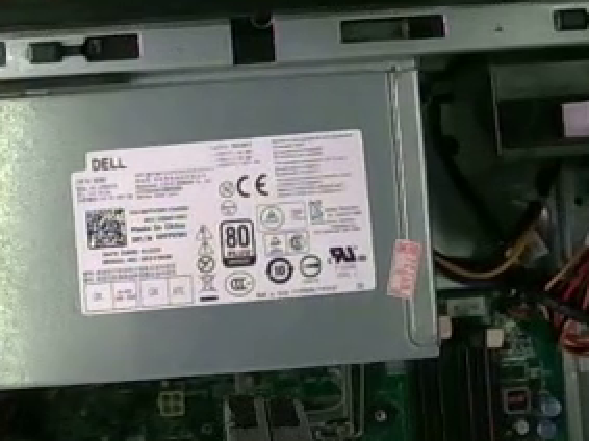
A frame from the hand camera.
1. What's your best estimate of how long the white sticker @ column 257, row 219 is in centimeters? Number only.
8
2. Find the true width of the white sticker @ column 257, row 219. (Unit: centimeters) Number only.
4
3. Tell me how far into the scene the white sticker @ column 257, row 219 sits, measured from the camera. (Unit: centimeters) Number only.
22
